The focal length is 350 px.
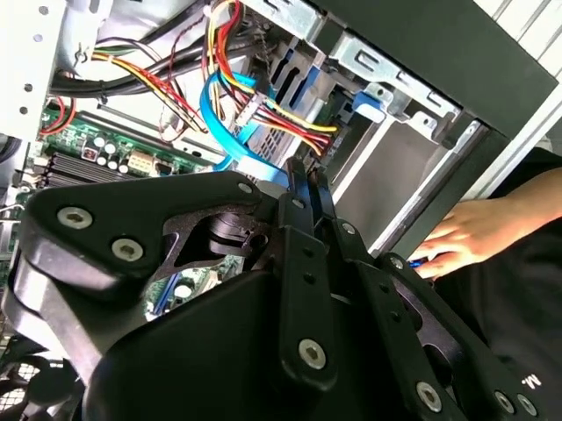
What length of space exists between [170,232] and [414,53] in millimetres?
132

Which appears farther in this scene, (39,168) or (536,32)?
(536,32)

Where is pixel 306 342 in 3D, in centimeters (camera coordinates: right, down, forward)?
(0.5, 2.6, 6.6)

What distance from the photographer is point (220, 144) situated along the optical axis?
0.15m

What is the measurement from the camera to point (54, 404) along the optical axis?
30.5 centimetres

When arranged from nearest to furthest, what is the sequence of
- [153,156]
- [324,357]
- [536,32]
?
[324,357] < [153,156] < [536,32]

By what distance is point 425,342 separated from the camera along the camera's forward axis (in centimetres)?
10.4

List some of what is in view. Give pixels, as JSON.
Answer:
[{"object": "light-blue flat cable", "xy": [214, 124]}]

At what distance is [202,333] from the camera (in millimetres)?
67

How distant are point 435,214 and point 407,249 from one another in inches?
1.15

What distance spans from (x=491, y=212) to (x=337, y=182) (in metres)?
0.36

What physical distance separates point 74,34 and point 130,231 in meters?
0.20

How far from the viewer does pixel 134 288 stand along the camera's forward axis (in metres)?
0.07

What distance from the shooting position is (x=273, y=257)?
0.314ft

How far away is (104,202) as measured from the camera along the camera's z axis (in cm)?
7.7

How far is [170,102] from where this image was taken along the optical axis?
0.23m

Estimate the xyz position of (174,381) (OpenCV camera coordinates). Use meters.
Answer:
(-0.017, 0.028, 0.057)

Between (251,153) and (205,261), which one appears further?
(251,153)
